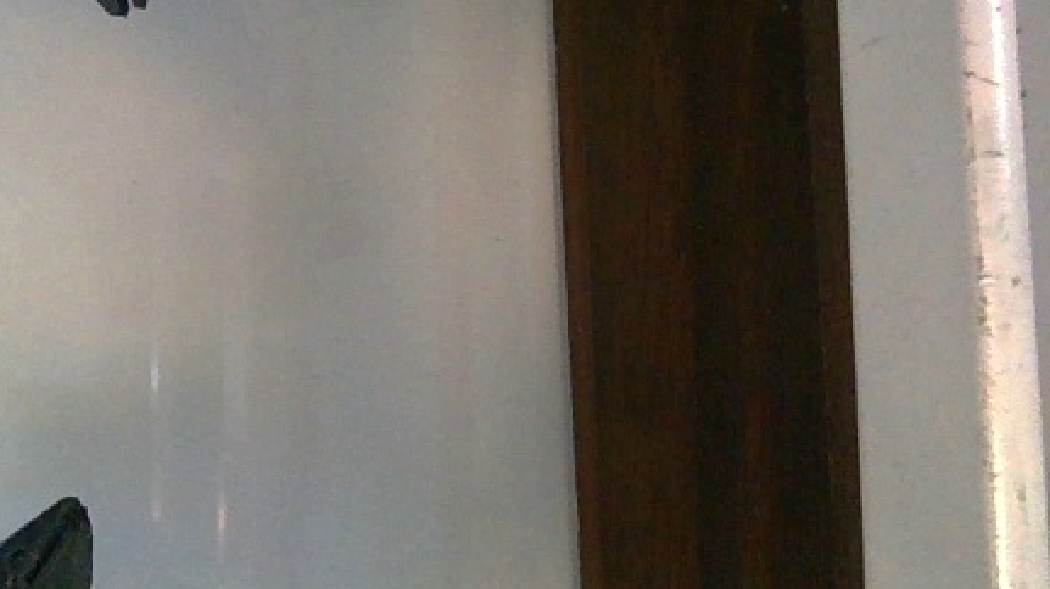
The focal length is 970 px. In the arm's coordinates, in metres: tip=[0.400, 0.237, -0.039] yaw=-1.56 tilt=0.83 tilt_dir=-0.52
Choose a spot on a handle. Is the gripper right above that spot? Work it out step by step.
Handle: at (997, 332)
Where the gripper would land: (153, 502)
Error right in the image ≈ 0.012 m
Error up in the image ≈ 0.017 m
Image right, in the arm's axes = (cos(yaw), sin(yaw)) = (cos(-1.56), sin(-1.56)) = (0.011, -1.000)
Image up, in the arm's axes = (-sin(yaw), cos(yaw)) = (1.000, 0.011)
Move = error right × image right + error up × image up = 0.012 × (0.011, -1.000) + 0.017 × (1.000, 0.011) = (0.017, -0.012) m
New position = tip + move = (0.400, 0.237) + (0.017, -0.012) = (0.417, 0.225) m
Distance to move = √(0.017² + (-0.012)²) = 0.021 m
Lined up (within 0.02 m)? 0.021 ≥ 0.02, so no
